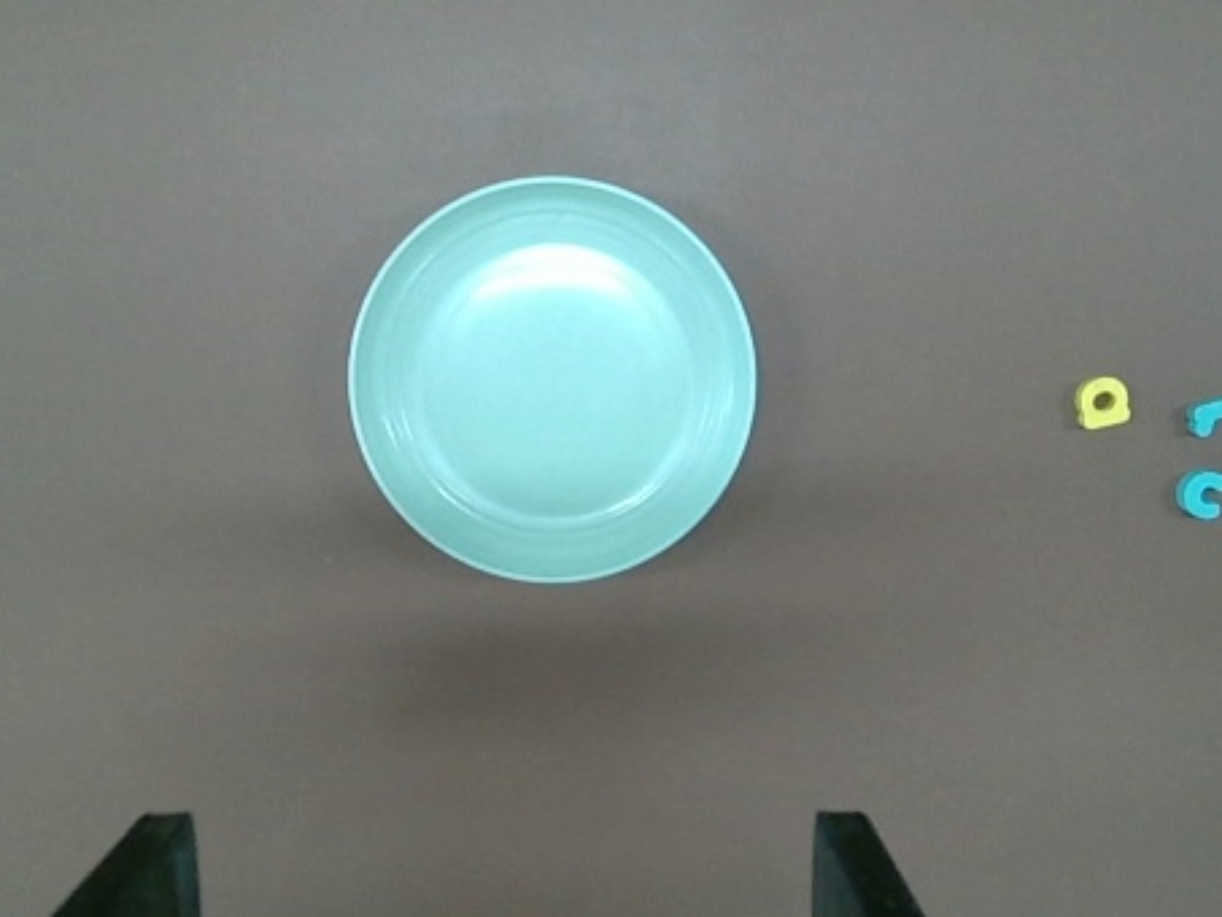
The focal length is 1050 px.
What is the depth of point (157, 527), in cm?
54.3
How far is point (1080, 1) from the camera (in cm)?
50.8
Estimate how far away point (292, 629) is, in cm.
55.0
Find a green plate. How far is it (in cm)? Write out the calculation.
Pixel: (551, 349)
Endpoints: (349, 380), (753, 380)
Apparent span = 753 - 349 = 404 px
True span ≈ 19.7 cm
Distance from the camera = focal length × true span / apparent span = 1050 × 19.7 / 404 = 51.2 cm
